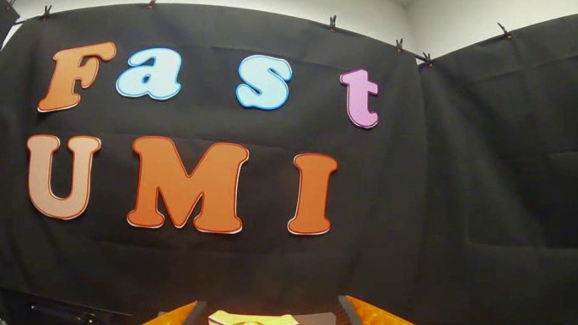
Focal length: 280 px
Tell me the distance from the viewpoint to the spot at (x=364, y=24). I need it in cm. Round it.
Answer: roughly 156 cm
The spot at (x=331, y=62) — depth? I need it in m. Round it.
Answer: roughly 1.22 m
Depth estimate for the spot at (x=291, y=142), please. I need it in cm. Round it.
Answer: roughly 106 cm
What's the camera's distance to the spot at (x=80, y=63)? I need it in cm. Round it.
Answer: roughly 84 cm
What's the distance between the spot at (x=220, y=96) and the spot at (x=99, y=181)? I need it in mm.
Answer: roughly 569 mm
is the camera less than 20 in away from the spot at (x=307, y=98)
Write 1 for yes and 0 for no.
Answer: 0
